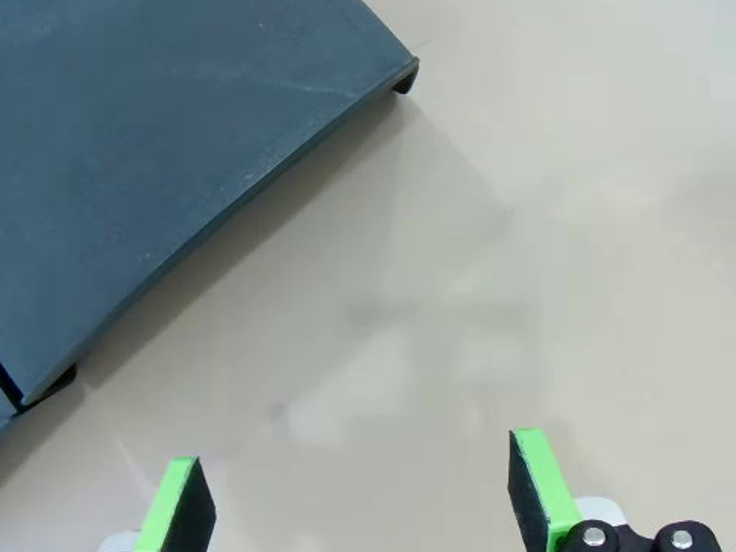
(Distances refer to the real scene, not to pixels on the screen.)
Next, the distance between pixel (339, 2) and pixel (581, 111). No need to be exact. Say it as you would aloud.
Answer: thirteen centimetres
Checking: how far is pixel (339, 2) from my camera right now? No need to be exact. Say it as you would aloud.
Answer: twenty centimetres
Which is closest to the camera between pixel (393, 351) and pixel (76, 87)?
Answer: pixel (76, 87)
